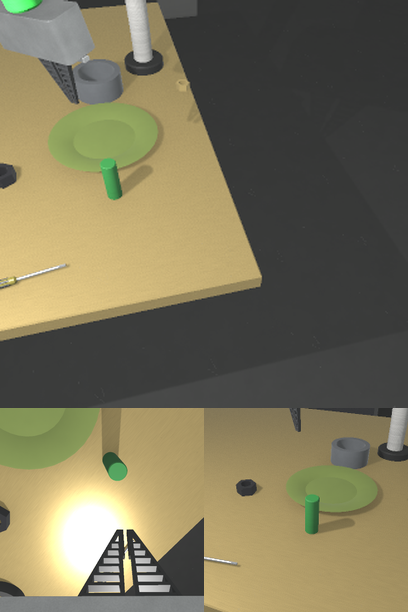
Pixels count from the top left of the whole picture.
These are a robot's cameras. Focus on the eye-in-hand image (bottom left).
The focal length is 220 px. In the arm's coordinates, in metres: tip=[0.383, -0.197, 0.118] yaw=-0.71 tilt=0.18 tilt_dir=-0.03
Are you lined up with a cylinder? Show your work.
Cylinder: pixel (115, 466)
Where the gripper would land: (101, 472)
Gap right in the image ~ 0.010 m
Gap up in the image ~ 0.026 m
Image right, in the arm's axes = (cos(yaw), sin(yaw)) = (cos(-0.71), sin(-0.71)) = (0.758, -0.652)
Image up, in the arm's axes = (-sin(yaw), cos(yaw)) = (0.652, 0.758)
Move = gap right * image right + gap up * image up = 0.010 * (0.758, -0.652) + 0.026 * (0.652, 0.758) = (0.025, 0.013) m
Target = tip + move = (0.383, -0.197) + (0.025, 0.013) = (0.408, -0.184) m
Length of the move = sqrt(0.025**2 + 0.013**2) = 0.028 m
Lined up (within 0.02 m)? 0.028 >= 0.02, so no
